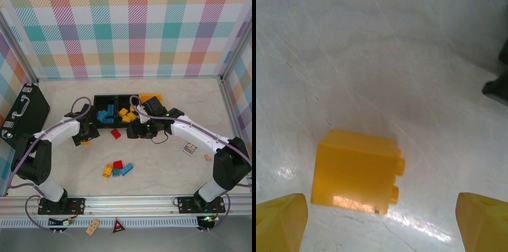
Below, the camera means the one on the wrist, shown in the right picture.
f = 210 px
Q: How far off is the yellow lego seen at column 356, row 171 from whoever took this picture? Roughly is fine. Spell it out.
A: ten centimetres
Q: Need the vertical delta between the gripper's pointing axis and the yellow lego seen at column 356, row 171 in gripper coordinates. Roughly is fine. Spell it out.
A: one centimetre up
